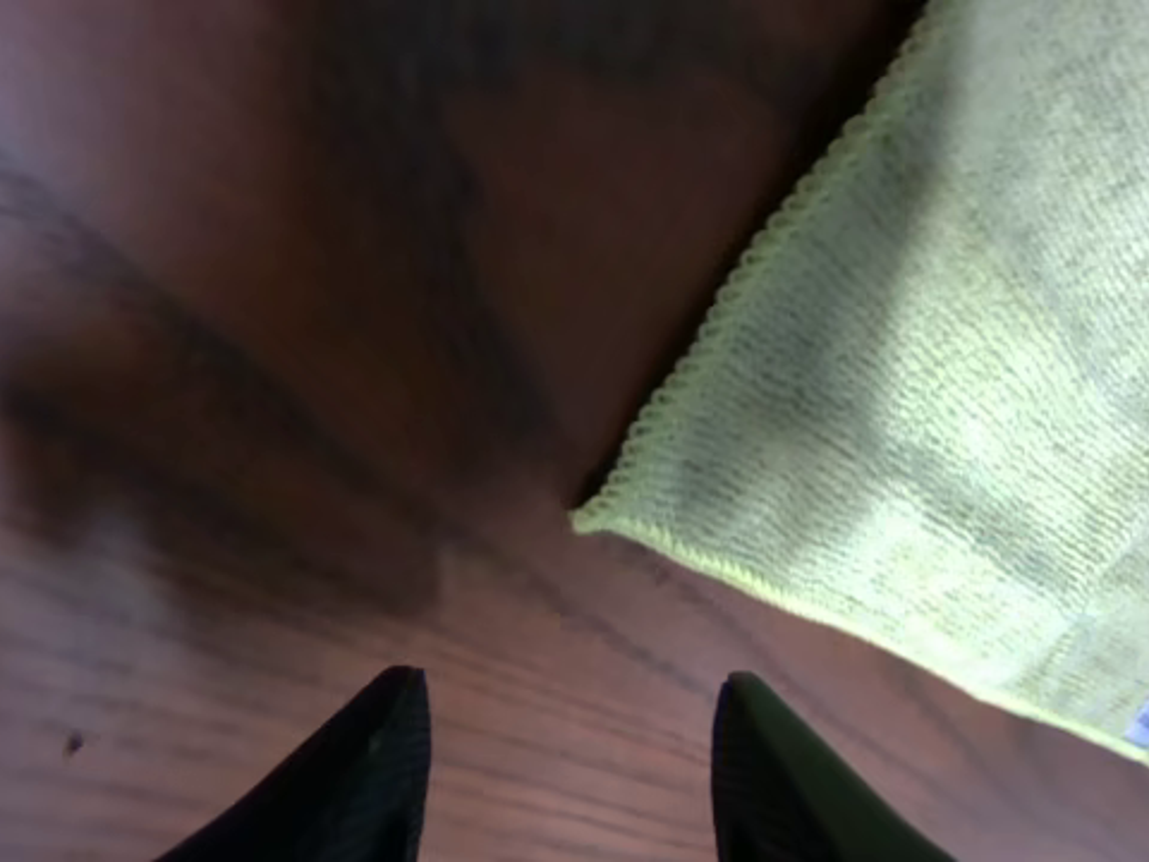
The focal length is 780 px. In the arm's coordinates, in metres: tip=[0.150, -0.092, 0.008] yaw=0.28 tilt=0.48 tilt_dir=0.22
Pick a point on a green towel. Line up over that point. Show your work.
Green towel: pixel (977, 444)
Going straight down, the gripper lands at: (493, 608)
Gap right in the picture ≈ 0.095 m
Gap up in the picture ≈ 0.007 m
Picture right, in the arm's axes = (cos(yaw), sin(yaw)) = (cos(0.28), sin(0.28)) = (0.961, 0.276)
Picture up, in the arm's axes = (-sin(yaw), cos(yaw)) = (-0.276, 0.961)
Move = gap right × picture right + gap up × picture up = 0.095 × (0.961, 0.276) + 0.007 × (-0.276, 0.961) = (0.089, 0.033) m
Target = tip + move = (0.150, -0.092) + (0.089, 0.033) = (0.239, -0.059) m
Length of the move = √(0.089² + 0.033²) = 0.095 m
Lined up before the move (within 0.02 m)? 0.095 ≥ 0.02, so no
